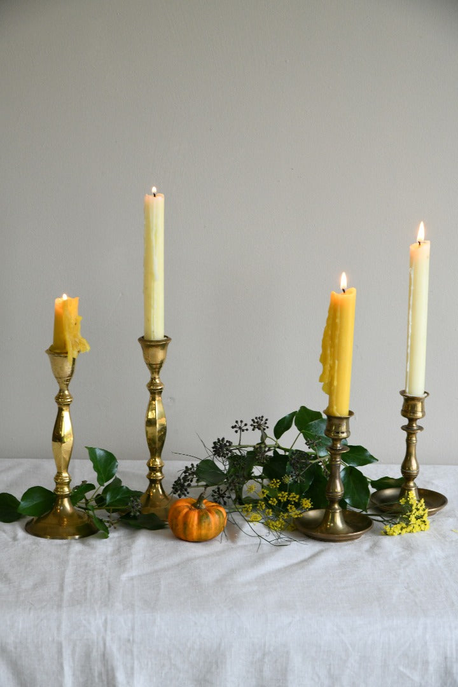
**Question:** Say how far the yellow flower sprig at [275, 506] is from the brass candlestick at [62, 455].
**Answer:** ~0.26 meters

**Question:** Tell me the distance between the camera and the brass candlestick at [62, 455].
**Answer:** ~1.21 meters

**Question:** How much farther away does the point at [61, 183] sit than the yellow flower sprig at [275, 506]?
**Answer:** ~0.22 meters

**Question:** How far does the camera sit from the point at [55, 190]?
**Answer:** ~1.46 meters

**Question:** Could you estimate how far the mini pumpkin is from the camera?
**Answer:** ~1.18 meters

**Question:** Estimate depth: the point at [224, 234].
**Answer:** ~1.48 meters

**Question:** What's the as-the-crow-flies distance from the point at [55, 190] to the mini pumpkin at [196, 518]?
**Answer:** ~0.54 meters

